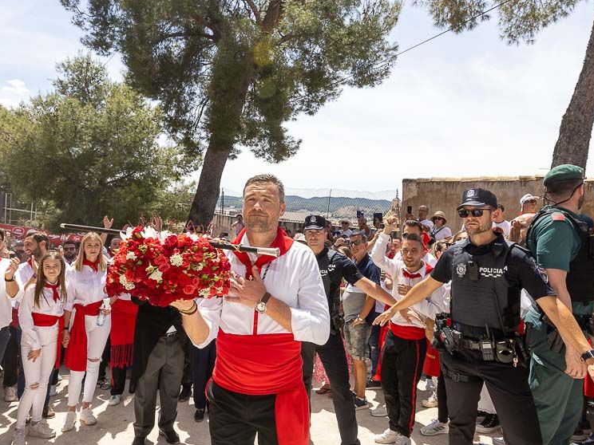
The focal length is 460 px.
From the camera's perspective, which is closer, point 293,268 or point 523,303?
point 293,268

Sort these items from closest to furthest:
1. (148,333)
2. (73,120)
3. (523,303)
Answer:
1. (523,303)
2. (148,333)
3. (73,120)

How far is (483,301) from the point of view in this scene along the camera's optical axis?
3397mm

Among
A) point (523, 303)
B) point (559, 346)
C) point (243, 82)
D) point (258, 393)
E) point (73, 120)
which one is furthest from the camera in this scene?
point (73, 120)

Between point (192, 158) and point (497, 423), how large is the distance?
47.5ft

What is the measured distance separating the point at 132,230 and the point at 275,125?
46.1 feet

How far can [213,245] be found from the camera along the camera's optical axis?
103 inches

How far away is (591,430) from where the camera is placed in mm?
5152

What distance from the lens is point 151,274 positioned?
238 centimetres

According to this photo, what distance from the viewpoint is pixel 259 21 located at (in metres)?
16.6

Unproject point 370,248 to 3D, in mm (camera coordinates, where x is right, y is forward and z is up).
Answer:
(928, 5939, -329)

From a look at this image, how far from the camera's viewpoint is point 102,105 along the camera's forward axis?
835 inches

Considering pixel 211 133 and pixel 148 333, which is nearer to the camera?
pixel 148 333

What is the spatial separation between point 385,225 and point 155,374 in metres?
2.98

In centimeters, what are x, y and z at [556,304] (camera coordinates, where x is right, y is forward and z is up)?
(167, 309, -53)

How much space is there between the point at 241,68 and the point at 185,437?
41.4ft

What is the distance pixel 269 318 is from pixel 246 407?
1.77 feet

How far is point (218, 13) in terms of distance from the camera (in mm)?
16014

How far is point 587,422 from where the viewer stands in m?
5.20

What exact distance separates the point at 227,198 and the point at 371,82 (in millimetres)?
6925

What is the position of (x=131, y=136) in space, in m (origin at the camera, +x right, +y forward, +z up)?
(-7.40, 20.02, 3.82)

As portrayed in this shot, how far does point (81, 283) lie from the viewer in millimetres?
5247

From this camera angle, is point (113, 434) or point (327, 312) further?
point (113, 434)
